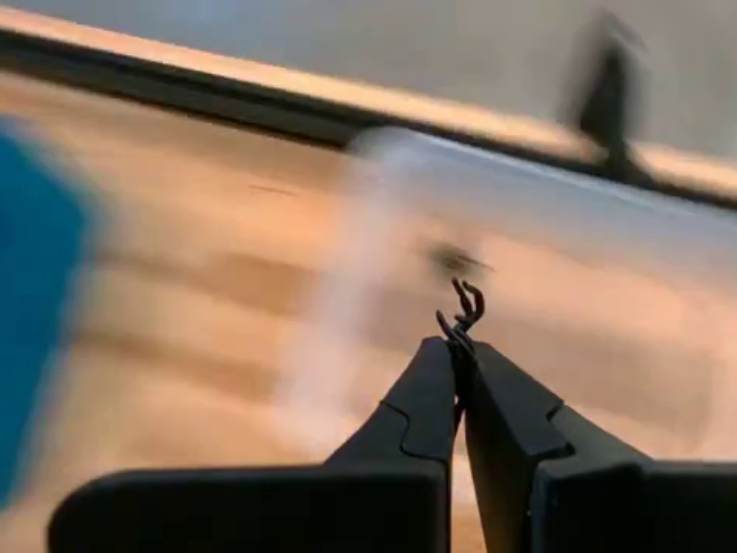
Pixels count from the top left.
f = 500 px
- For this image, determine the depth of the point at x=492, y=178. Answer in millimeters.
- Roughly 211 millimeters
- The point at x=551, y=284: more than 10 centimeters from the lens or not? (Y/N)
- Y
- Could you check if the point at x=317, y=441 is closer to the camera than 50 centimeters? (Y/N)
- Y
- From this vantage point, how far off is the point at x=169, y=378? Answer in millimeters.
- Roughly 263 millimeters
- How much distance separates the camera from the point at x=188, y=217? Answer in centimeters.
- Roughly 28.6 centimeters
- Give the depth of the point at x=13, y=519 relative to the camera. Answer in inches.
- Roughly 10.1 inches
